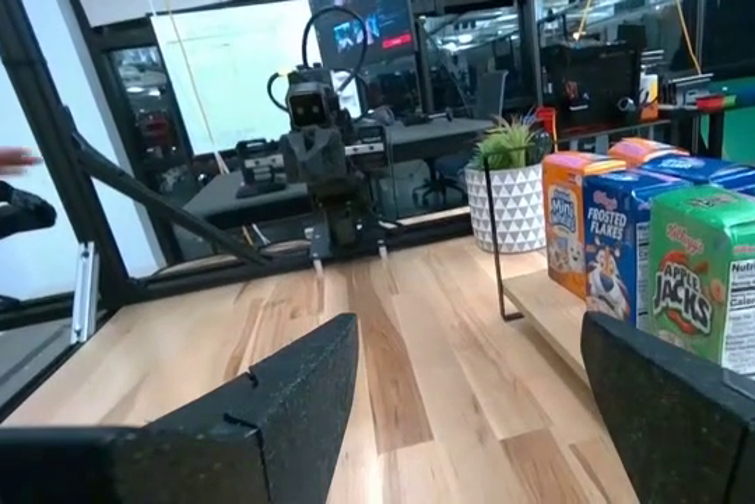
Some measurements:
**Question:** how far left-right is the green box at (729, 240) relative to the hand
1) 127mm to the right 2) 127mm to the left
**Answer:** 1

**Question:** Please find the distance between the blue cereal box at (617, 191) and the gripper's fingertips.
1) 437mm 2) 236mm
**Answer:** 2

**Question:** How far in the gripper's pointing direction does the green box at (729, 240) lie beyond the fingertips?
1) 223mm 2) 102mm 3) 329mm 4) 151mm
**Answer:** 2

